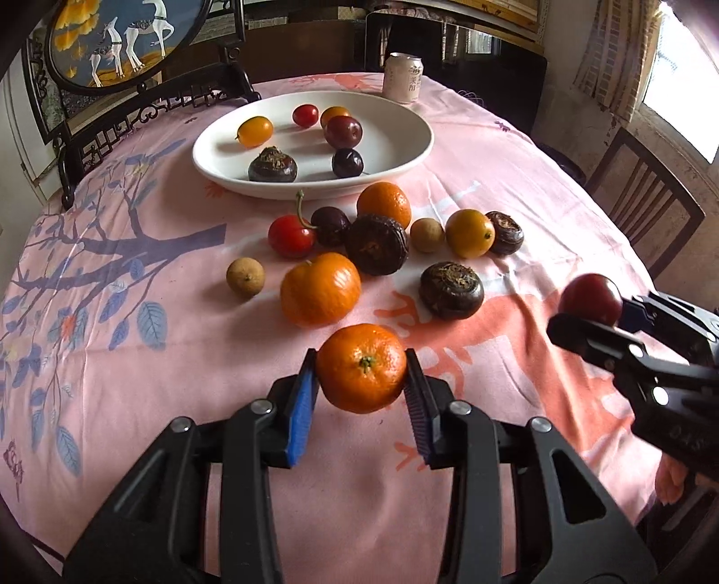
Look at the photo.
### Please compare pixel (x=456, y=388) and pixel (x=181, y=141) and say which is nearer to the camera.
It looks like pixel (x=456, y=388) is nearer.

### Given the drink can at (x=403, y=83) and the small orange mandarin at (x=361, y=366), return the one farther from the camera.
I'd go with the drink can.

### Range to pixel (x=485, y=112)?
The camera is 39.4 centimeters from pixel (x=485, y=112).

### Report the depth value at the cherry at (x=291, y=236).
That's 17.4 centimeters.

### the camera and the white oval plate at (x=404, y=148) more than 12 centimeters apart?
Yep

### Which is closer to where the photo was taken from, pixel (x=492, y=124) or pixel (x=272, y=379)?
It looks like pixel (x=272, y=379) is nearer.

